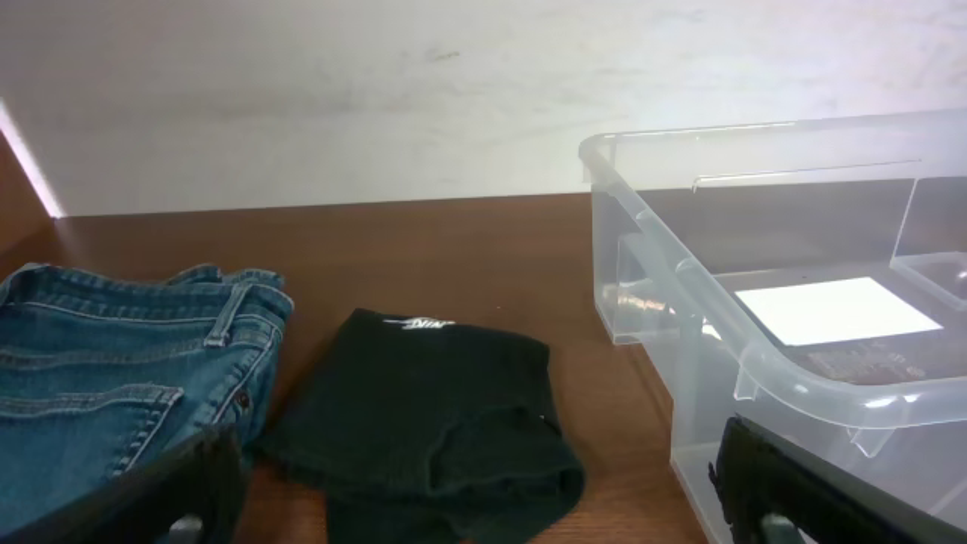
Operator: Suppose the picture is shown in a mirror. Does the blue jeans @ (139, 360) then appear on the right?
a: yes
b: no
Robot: a
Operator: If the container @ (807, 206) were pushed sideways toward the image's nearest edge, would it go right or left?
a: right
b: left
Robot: a
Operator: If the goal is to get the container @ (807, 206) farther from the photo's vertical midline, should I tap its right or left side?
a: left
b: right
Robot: a
